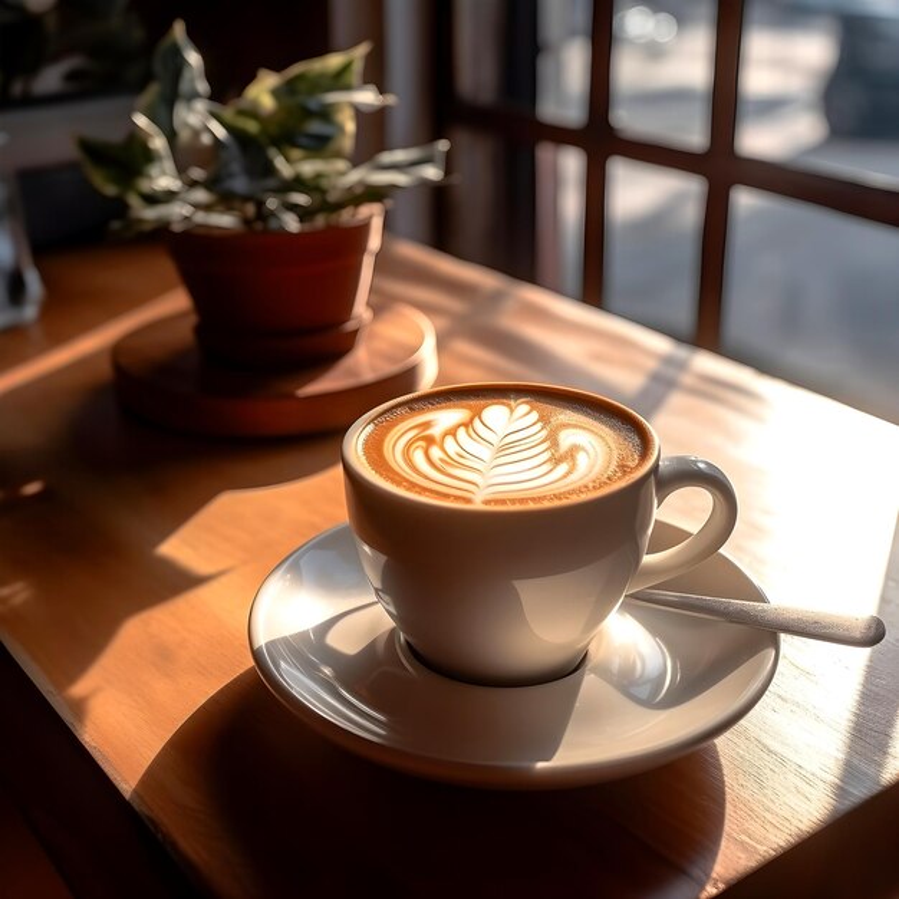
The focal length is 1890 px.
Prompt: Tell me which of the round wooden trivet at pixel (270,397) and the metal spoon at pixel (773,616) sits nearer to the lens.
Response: Pretty sure it's the metal spoon.

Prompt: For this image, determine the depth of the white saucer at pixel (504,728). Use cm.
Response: The white saucer at pixel (504,728) sits about 54.8 cm away.

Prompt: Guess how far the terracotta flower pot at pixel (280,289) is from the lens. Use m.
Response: The camera is 0.807 m from the terracotta flower pot at pixel (280,289).

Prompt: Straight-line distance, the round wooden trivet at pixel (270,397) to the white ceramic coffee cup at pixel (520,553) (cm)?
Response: About 26.9 cm.

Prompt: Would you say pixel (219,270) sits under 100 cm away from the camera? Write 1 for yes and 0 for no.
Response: 1

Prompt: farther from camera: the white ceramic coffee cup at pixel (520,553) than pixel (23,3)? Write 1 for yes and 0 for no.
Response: 0

